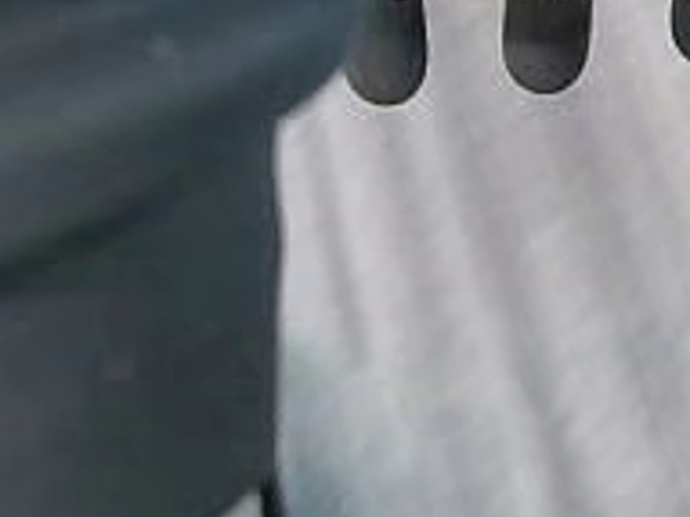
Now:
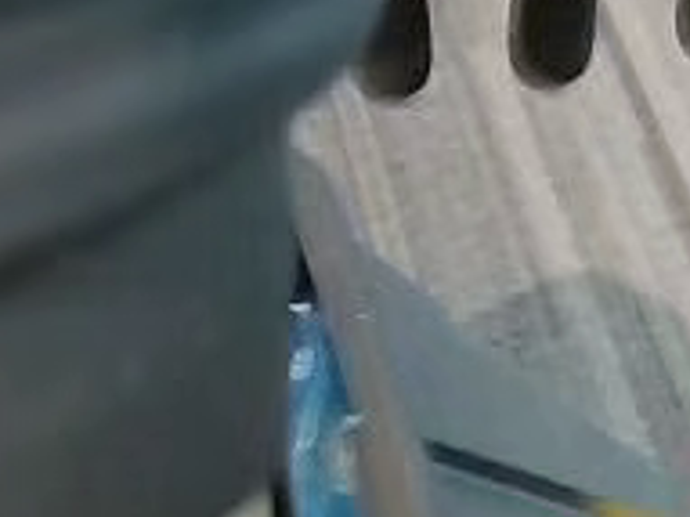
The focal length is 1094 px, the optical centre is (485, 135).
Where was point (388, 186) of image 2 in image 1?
hidden
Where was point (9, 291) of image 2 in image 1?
on the gripper
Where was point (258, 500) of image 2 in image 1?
on the gripper
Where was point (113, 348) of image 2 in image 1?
on the gripper
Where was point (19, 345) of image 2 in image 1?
on the gripper
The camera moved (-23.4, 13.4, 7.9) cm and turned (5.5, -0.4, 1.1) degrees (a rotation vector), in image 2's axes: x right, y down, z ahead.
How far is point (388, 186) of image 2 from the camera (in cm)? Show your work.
Match in image 1: hidden, so can't triangulate
Depth ≈ 78.3 cm
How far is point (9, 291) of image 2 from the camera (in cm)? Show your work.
Match in image 1: it moves with the camera, so can't triangulate
Depth ≈ 5.2 cm
